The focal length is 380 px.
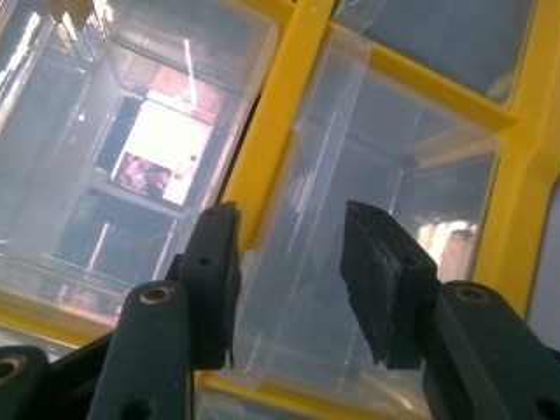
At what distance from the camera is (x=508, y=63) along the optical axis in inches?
6.13

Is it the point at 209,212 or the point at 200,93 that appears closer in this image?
the point at 209,212

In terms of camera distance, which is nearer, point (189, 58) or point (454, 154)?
point (189, 58)

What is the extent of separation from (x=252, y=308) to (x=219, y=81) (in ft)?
0.253

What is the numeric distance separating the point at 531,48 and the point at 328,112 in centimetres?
9.5

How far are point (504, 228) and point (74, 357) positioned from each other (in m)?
0.138

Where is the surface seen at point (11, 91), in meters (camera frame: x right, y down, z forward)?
(-0.079, -0.035, 0.106)

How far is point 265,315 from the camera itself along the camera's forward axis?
0.370 ft

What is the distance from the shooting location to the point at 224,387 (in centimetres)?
10.8

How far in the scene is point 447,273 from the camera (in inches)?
5.64

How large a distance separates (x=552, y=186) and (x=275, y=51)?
0.385ft

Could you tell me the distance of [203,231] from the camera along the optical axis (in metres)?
0.084

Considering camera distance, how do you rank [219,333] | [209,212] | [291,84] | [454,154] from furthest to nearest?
1. [454,154]
2. [291,84]
3. [209,212]
4. [219,333]

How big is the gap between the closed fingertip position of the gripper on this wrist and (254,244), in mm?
11

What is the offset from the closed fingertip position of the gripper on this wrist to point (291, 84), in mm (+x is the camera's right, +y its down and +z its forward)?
(2, -48, 9)

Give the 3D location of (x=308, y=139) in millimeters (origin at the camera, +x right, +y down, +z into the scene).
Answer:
(9, -23, 122)

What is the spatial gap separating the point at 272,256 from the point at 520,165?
9.7cm

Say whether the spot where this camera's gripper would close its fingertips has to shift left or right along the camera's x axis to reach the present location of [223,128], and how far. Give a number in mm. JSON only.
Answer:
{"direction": "left", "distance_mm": 21}

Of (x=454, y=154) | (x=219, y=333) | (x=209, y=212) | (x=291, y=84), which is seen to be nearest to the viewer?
(x=219, y=333)

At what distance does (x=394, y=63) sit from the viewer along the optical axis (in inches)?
5.39

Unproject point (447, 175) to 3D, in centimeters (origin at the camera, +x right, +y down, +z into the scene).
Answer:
(6.3, -1.3, 14.8)

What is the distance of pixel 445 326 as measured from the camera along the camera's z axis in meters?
0.068

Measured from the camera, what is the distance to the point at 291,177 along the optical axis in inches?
4.77

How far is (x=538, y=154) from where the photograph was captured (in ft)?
0.460

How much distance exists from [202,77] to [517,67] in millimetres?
124

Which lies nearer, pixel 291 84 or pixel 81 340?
pixel 81 340

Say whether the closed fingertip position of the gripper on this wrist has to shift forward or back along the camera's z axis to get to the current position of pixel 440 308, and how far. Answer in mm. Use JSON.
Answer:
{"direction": "back", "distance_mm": 43}
